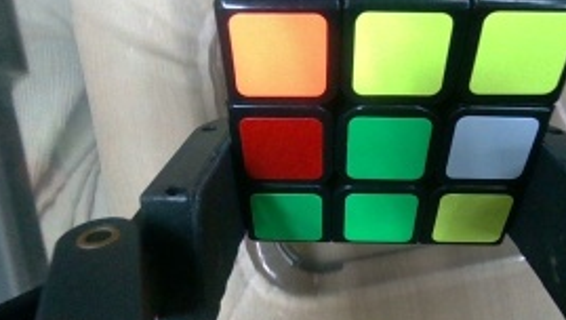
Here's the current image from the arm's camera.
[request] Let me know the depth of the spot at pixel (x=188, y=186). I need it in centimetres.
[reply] 7.4 centimetres
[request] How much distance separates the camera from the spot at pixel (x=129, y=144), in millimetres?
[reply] 188 millimetres
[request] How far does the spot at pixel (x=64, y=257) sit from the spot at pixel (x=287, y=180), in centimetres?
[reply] 4.0 centimetres
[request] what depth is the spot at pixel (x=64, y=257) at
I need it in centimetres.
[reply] 6.8 centimetres
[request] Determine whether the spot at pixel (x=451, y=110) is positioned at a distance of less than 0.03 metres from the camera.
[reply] no
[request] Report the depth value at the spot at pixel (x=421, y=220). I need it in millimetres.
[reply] 94 millimetres
